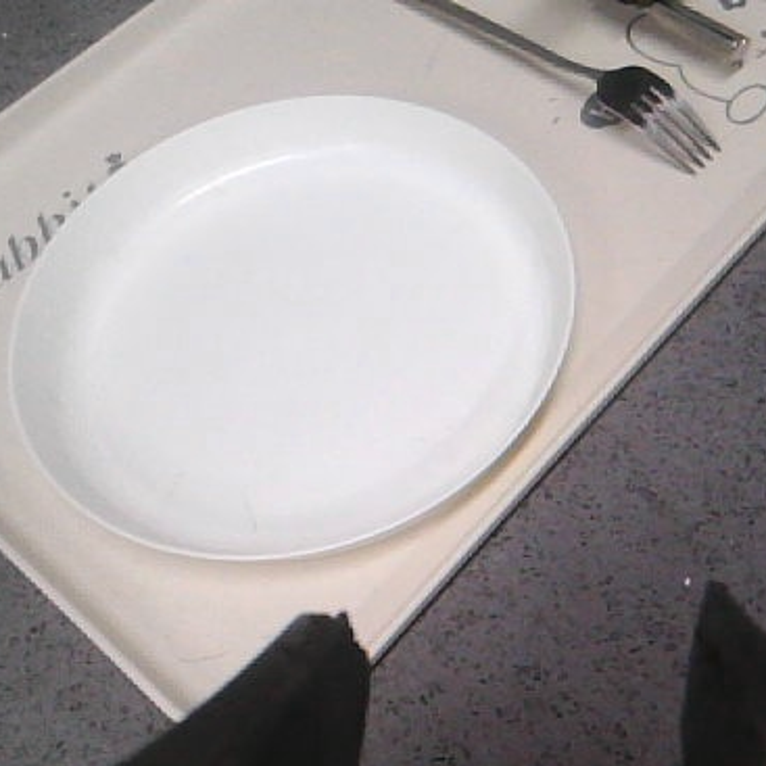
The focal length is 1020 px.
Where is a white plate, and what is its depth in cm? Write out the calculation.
Location: (295, 328)
Edge pixels: (20, 419), (566, 237)
Apparent size = √((566 − 20)² + (419 − 237)²) = 576 px
Actual size ≈ 18.3 cm
Depth = focal length × actual size / apparent size = 1020 × 18.3 / 576 = 32.4 cm
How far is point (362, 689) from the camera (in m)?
0.117
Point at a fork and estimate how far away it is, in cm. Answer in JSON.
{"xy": [633, 94], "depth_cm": 37.7}
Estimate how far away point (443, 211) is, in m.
0.367
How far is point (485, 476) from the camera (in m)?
0.314
